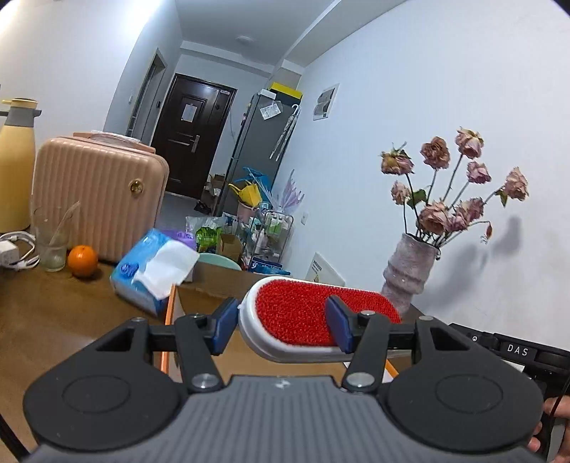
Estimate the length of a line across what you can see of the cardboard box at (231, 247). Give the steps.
True span ≈ 25.0 cm
Opposite edges: (217, 243), (242, 251)
Span in pixels = √((242 - 217)² + (251 - 243)²) = 26 px
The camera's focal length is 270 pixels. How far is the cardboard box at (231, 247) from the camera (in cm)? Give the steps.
Depth = focal length · true span / span in pixels = 270 · 25.0 / 26 = 259.6 cm
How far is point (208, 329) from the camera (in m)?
0.101
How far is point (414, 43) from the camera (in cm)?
111.5
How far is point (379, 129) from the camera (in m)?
1.361
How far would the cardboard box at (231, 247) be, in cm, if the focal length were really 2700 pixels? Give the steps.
Depth = focal length · true span / span in pixels = 2700 · 25.0 / 26 = 2596.2 cm
